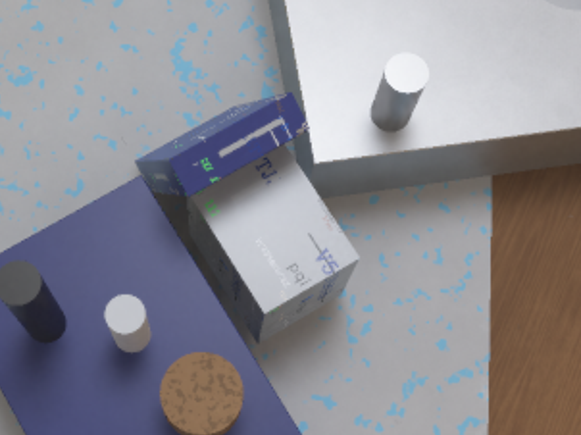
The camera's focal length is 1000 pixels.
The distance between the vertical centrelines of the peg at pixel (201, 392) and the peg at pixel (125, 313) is 1.6 in.
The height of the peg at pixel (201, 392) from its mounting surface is 0.8 in.
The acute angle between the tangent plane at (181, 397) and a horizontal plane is 0 degrees.
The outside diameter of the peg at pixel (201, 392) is 1.3 in.
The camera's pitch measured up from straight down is 20 degrees.
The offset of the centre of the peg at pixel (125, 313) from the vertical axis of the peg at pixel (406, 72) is 6.1 in.
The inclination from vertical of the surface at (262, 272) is 90 degrees.
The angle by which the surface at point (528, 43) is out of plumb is 90 degrees.
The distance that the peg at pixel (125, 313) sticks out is 1.5 in.
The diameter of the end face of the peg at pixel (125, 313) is 0.6 in.
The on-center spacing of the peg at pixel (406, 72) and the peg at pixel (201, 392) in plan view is 6.2 in.
